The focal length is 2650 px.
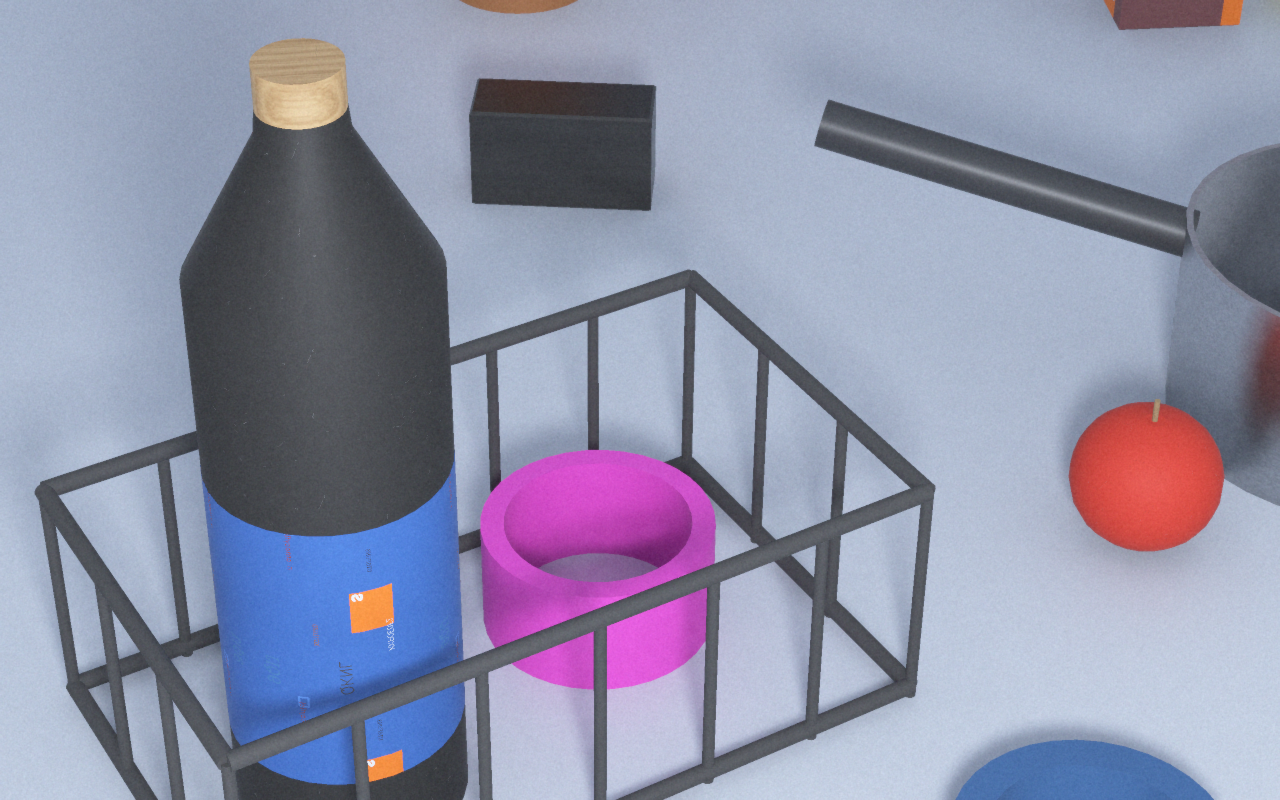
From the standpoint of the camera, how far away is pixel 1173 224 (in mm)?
1166

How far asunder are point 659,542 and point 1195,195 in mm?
292

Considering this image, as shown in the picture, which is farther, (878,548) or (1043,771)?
(878,548)

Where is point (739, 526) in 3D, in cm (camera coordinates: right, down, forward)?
(4.3, 5.4, 113.4)

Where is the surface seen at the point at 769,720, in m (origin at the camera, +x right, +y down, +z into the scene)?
(0.051, 0.126, 1.041)

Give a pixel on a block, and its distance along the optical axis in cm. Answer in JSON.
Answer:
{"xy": [563, 144], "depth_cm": 132.2}

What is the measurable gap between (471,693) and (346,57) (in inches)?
20.77

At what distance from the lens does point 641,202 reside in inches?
52.73

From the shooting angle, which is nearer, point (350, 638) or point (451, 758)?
point (350, 638)

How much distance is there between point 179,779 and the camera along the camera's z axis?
0.943 m

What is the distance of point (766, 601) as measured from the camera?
1.099m

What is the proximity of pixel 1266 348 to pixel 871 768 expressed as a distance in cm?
25.8

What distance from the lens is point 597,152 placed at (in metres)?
1.324

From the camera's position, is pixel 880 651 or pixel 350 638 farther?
pixel 880 651

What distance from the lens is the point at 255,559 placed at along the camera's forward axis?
35.41 inches

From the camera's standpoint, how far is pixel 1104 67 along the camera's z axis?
1468 mm

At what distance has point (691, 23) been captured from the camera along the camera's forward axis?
1.506 metres

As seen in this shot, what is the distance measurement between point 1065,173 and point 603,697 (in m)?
0.364
